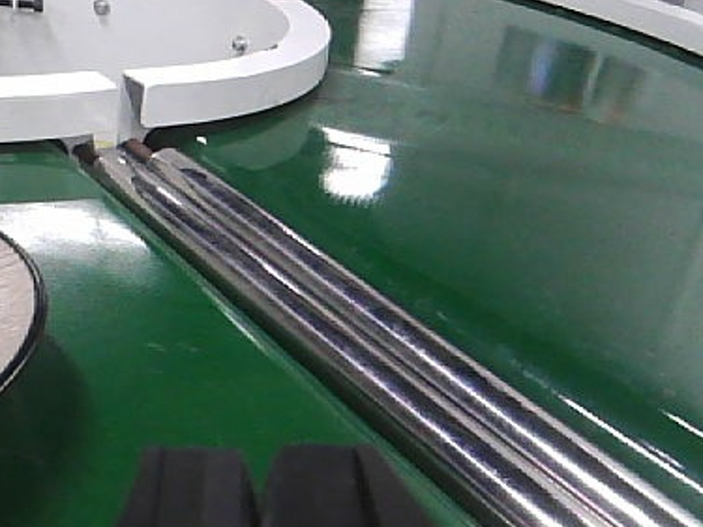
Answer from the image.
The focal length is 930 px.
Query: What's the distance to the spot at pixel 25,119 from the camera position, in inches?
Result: Looks like 23.6 inches.
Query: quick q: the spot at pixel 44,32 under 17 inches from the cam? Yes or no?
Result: no
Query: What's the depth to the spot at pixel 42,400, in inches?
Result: Somewhere near 14.7 inches.
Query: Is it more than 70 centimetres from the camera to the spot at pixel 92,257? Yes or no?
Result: no
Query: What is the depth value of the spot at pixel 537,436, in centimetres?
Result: 42.3 centimetres, roughly.
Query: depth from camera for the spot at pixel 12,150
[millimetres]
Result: Somewhere near 606 millimetres.
